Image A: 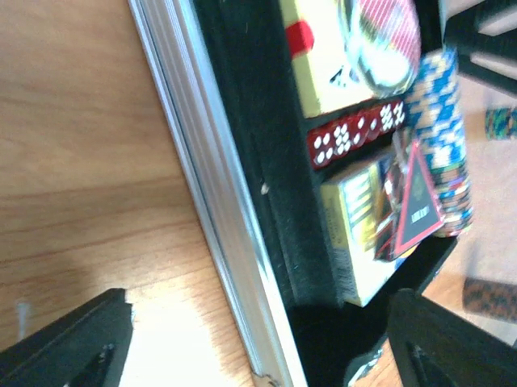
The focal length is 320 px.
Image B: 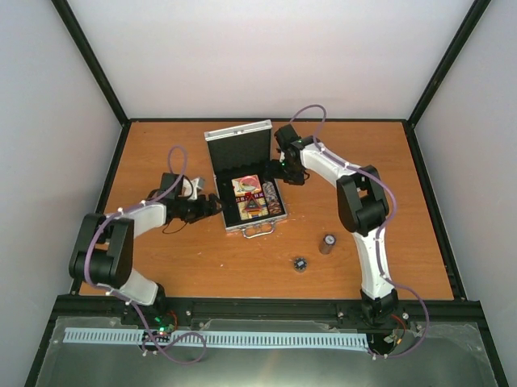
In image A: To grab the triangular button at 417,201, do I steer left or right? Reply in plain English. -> The triangular button at 417,201? right.
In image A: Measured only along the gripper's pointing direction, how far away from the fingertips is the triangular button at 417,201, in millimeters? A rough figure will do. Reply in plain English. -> Around 77 mm forward.
